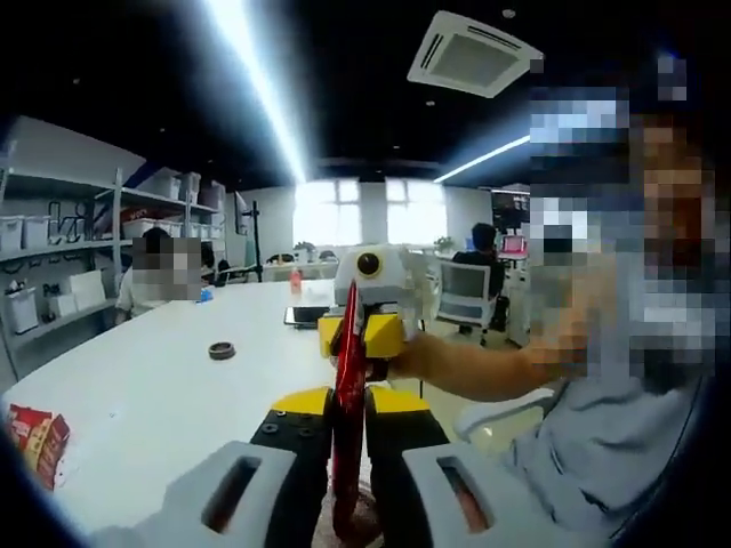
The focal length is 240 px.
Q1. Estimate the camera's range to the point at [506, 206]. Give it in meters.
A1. It's 2.251 meters away.

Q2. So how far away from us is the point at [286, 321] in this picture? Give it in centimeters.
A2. It's roughly 82.8 centimeters from the lens.

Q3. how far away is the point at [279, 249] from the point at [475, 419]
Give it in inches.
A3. My estimate is 203.3 inches.

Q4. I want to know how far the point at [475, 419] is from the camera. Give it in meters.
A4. The depth is 0.433 meters.

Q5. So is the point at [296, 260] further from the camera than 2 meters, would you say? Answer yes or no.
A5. yes

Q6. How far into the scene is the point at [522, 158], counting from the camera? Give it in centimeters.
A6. 339.5 centimeters, roughly.

